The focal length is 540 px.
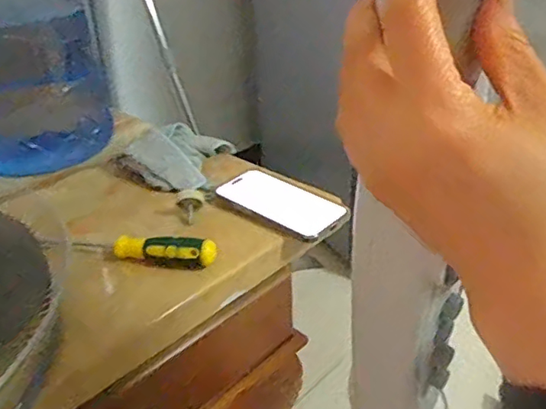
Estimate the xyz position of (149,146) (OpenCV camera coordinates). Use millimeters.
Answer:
(-157, -73, 685)

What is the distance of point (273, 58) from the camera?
1.374 metres

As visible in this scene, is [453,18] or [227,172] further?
[227,172]

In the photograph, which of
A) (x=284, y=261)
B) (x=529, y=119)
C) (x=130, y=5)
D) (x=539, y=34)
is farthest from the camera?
(x=539, y=34)

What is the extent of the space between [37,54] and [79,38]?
64 millimetres

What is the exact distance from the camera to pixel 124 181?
675 mm

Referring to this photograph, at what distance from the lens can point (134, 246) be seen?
526mm

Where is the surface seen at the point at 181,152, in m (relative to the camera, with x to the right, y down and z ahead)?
(-0.116, -0.065, 0.681)

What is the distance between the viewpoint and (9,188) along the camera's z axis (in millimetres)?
693

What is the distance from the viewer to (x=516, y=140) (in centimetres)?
17.2

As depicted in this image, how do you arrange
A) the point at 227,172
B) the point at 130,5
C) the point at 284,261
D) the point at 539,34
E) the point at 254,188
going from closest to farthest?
the point at 284,261
the point at 254,188
the point at 227,172
the point at 130,5
the point at 539,34

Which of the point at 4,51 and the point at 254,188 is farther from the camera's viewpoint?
the point at 4,51

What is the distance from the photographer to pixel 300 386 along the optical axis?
76.1cm

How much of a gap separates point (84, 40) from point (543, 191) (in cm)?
73.6

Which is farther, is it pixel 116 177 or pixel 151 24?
pixel 151 24

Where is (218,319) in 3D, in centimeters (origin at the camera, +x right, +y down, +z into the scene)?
(-5.6, 11.7, 54.7)

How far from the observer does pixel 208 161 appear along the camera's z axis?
2.270ft

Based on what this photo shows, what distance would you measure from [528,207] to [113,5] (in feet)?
3.447

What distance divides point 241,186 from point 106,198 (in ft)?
0.550

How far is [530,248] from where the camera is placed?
17.6cm

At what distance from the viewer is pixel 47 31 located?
0.735m

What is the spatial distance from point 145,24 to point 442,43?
1.045 metres

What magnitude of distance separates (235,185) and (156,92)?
55.9 cm
